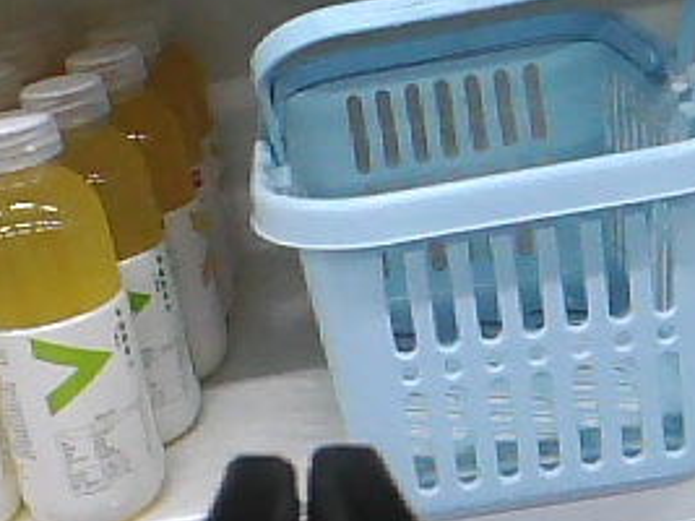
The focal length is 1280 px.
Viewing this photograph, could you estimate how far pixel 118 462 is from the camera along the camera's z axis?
21.97 inches

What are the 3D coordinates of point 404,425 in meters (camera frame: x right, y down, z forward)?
(0.022, 0.065, 0.510)

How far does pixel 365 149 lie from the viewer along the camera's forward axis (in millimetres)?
725

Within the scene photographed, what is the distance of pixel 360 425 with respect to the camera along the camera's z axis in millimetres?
519

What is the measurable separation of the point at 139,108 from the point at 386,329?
0.739 feet

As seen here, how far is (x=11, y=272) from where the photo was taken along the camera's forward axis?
52.7 centimetres

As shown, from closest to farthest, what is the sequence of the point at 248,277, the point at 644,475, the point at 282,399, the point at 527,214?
the point at 527,214 → the point at 644,475 → the point at 282,399 → the point at 248,277

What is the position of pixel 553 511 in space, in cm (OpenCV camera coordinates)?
(8.6, 10.5, 54.6)

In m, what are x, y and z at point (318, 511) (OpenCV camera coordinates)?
(-0.002, 0.020, 0.102)

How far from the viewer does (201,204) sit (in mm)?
698

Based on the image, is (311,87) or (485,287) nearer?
(485,287)

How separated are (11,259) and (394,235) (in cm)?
16.9

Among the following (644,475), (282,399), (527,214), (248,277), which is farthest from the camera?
(248,277)

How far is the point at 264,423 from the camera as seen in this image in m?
0.643

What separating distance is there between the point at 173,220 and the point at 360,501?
0.560m

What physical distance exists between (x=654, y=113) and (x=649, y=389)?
0.144 m

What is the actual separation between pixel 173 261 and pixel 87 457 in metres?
0.136

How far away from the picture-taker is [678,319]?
0.497 m

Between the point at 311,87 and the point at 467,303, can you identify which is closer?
the point at 467,303

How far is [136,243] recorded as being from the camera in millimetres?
593

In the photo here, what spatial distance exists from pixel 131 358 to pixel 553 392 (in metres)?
0.181

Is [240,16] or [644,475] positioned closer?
[644,475]

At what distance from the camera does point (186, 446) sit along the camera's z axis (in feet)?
2.077
